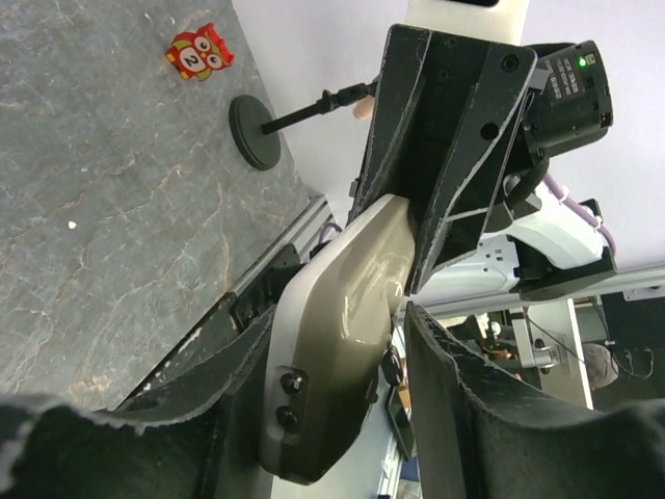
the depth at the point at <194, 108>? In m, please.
It's 0.574 meters away.
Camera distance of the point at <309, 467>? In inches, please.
Its depth is about 4.0 inches.
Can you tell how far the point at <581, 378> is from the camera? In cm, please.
Its depth is about 95.7 centimeters.
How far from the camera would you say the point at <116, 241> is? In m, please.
Estimated at 0.423 meters.
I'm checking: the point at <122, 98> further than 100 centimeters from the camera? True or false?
false
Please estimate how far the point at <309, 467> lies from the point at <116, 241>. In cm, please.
Roughly 38.1 centimeters in a straight line.
